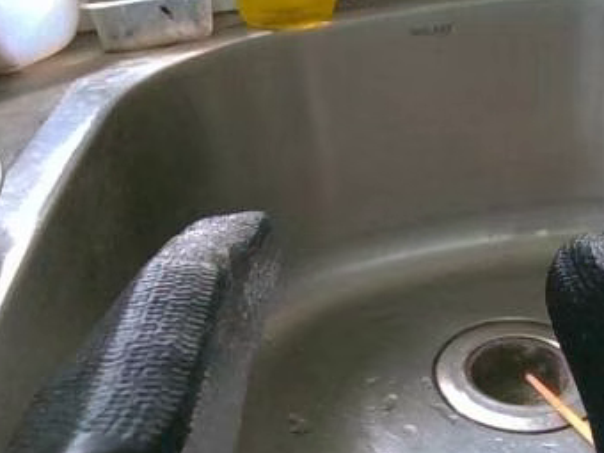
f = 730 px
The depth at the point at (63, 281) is 0.236 m.
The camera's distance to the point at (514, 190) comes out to 0.523 m.
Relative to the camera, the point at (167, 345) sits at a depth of 0.067 m.
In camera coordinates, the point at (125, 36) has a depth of 0.440 m.
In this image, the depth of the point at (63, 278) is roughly 0.237 m.
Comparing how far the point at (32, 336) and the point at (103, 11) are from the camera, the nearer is the point at (32, 336).
